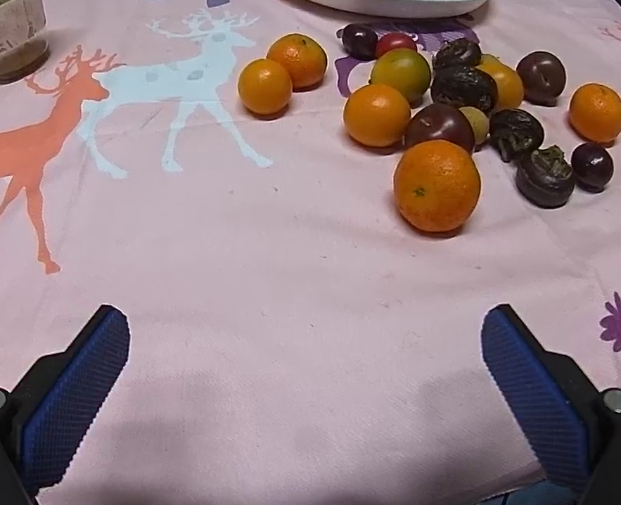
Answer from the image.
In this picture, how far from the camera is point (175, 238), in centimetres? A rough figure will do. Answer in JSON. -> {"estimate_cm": 20}
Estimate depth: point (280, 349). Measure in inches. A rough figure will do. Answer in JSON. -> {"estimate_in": 6}
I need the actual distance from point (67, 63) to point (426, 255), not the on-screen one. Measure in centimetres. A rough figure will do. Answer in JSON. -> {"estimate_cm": 32}
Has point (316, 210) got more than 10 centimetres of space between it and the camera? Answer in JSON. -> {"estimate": true}
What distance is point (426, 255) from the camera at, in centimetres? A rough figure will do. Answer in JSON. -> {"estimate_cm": 19}
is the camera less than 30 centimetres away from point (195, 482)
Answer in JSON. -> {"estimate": true}
